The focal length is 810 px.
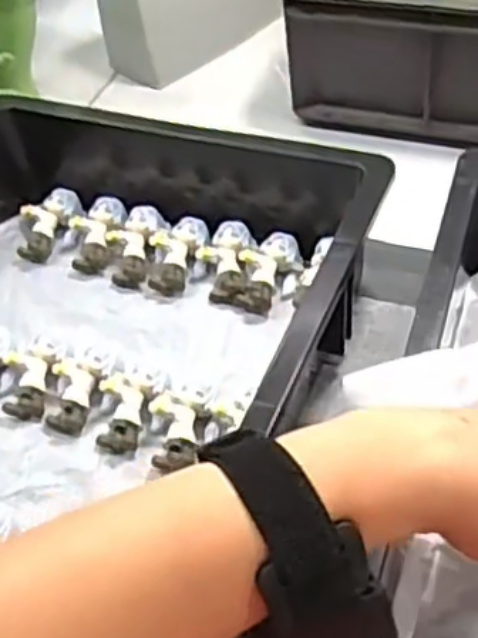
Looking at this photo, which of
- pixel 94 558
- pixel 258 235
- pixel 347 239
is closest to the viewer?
pixel 94 558

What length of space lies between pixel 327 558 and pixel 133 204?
0.436 meters

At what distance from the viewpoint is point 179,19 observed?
77.5 centimetres

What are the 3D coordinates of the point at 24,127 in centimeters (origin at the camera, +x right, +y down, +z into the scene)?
(-15.8, -14.0, 63.9)

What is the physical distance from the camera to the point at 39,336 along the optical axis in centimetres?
55.1

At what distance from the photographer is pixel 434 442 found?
0.830ft

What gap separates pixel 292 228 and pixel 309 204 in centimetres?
4.0

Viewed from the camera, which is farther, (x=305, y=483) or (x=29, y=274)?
(x=29, y=274)

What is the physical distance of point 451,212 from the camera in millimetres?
486

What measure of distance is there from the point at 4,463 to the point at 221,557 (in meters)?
0.316

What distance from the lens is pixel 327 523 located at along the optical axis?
0.232 metres

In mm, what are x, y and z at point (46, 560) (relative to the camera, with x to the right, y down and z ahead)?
(-54, 67, 225)

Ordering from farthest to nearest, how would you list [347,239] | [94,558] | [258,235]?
[258,235] > [347,239] > [94,558]

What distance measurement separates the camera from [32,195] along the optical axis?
26.39 inches

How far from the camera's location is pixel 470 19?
63.0cm

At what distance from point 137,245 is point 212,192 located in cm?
7.5

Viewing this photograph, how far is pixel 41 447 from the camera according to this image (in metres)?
0.511

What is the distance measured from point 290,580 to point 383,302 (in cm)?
36.7

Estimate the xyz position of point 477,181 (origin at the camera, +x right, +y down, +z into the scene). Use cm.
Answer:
(14.6, -8.3, 50.0)

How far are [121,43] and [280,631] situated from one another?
0.640 meters

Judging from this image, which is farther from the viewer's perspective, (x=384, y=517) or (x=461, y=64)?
(x=461, y=64)

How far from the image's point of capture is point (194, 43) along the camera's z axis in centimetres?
79.5

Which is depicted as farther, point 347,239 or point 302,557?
point 347,239
